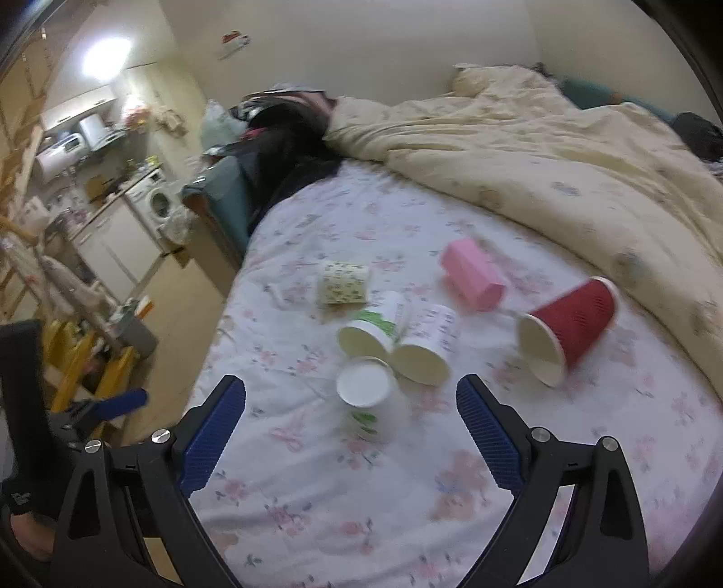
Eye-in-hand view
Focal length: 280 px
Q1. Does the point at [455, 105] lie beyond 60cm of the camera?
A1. yes

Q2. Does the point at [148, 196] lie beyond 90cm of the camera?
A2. yes

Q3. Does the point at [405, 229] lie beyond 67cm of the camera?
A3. no

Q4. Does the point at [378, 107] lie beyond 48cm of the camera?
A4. yes

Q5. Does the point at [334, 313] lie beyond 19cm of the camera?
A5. yes

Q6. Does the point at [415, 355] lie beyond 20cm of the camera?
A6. yes

